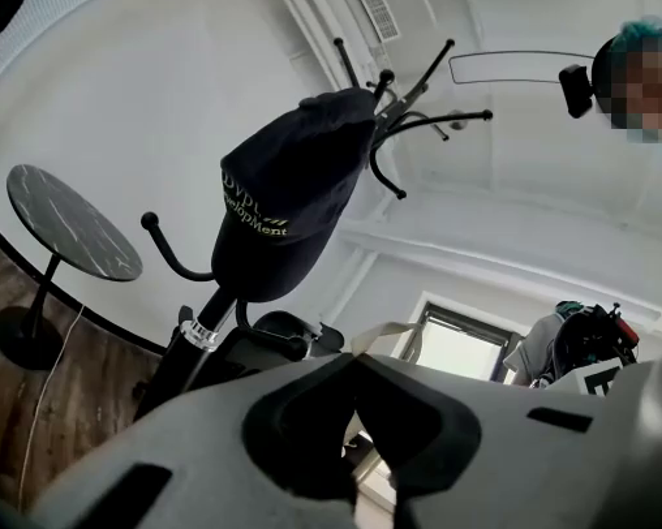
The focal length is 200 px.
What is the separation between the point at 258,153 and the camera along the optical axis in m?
0.121

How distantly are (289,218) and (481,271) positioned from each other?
5.552 ft

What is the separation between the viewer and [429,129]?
175.2 cm

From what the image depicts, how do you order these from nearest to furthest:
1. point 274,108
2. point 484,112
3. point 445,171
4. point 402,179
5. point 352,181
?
1. point 352,181
2. point 484,112
3. point 274,108
4. point 445,171
5. point 402,179

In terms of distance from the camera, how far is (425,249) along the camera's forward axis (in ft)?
5.221

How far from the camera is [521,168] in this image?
1.346 m

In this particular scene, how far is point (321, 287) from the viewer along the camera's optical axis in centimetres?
213.2

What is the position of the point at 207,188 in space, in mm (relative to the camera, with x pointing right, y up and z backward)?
(-912, 547, -1285)

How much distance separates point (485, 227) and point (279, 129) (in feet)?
7.422

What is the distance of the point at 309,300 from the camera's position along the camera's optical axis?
2.079 m

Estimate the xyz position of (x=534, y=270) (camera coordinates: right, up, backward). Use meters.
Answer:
(1.457, -0.055, -0.989)

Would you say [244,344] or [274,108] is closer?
[244,344]

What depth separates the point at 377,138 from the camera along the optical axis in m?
0.300

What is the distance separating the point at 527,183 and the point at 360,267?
208.2cm

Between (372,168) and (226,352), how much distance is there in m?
0.848

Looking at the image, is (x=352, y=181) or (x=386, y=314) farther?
(x=386, y=314)

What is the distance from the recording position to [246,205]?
0.159 metres

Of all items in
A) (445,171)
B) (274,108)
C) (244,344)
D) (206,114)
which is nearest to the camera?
(244,344)

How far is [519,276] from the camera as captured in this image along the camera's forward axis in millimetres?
1079

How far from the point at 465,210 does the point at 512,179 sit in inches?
25.46

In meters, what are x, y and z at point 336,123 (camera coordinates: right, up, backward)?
(0.003, 0.121, -0.146)

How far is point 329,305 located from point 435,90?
244.1 centimetres

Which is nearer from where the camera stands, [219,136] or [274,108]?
[219,136]
